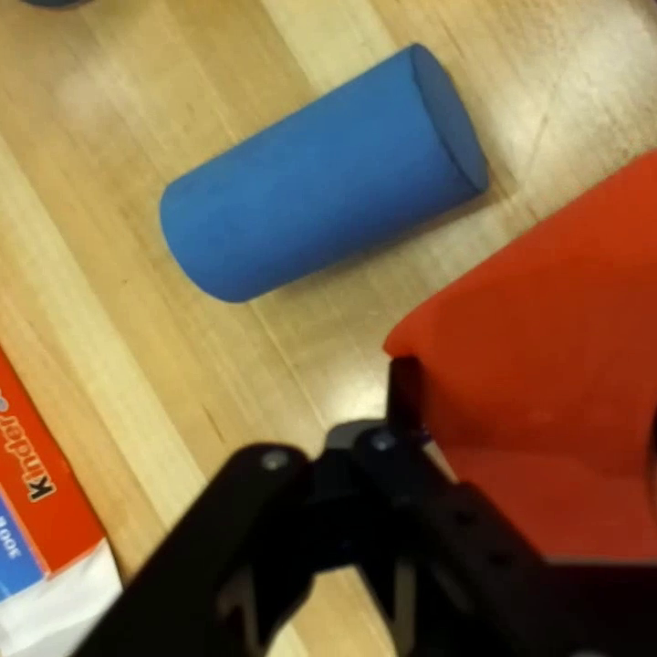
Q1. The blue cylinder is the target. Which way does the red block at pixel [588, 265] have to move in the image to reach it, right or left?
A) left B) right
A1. A) left

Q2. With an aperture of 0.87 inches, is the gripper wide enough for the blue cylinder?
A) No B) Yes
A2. A) No

